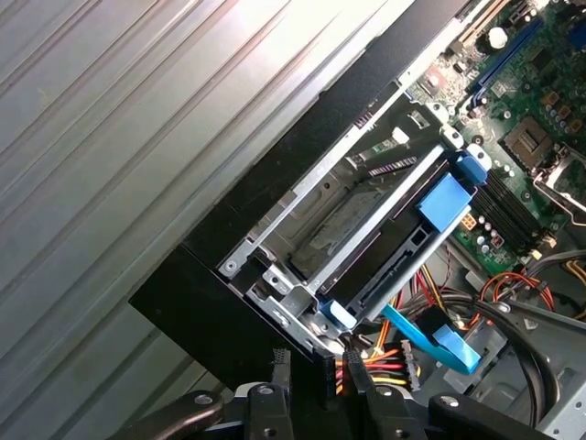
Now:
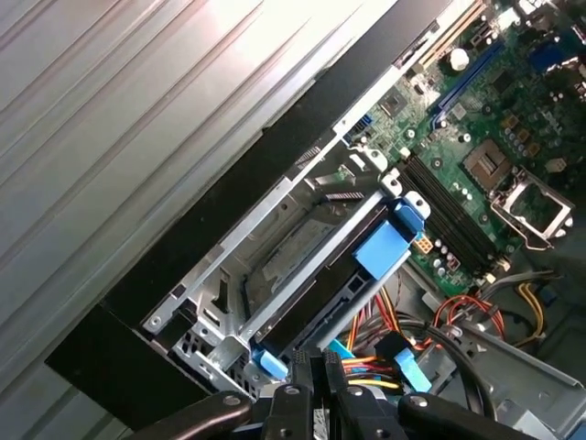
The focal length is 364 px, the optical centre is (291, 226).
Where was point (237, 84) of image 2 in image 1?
[279, 68]
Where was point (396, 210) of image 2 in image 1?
[459, 162]
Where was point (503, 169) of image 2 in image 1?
[544, 146]
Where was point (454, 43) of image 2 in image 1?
[492, 22]
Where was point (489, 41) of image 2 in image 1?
[528, 19]
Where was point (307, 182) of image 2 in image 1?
[349, 161]
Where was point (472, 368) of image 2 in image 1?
[526, 340]
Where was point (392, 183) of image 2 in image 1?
[453, 136]
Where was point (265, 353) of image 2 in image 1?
[334, 303]
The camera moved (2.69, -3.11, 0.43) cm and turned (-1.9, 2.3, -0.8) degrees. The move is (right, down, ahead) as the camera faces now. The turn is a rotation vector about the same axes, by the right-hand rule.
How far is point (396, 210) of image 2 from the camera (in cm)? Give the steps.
Match in image 1: (459, 162)
Lens distortion: small
With the camera's turn undone = (459, 162) rotated by (1.9, -2.3, 0.8) degrees = (444, 153)
Parallax in y = 153 - 210 = -57 px
Pixels from centre = 153 - 226 = -73 px
Depth = (focal length * move down - pixels from centre * move ahead) / parallax = (364 * (-3.11) - (-73) * 0.43) / (-57) = (-1132.04 - (-31.39)) / (-57) = -1100.65 / (-57) = 19.3 cm
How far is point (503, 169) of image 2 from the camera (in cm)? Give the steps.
Match in image 1: (544, 146)
Lens distortion: small
With the camera's turn undone = (544, 146) rotated by (1.9, -2.3, 0.8) degrees = (526, 139)
Parallax in y = 139 - 169 = -30 px
Pixels from centre = 139 - 226 = -87 px
Depth = (focal length * move down - pixels from centre * move ahead) / parallax = (364 * (-3.11) - (-87) * 0.43) / (-30) = (-1132.04 - (-37.41)) / (-30) = -1094.63 / (-30) = 36.5 cm
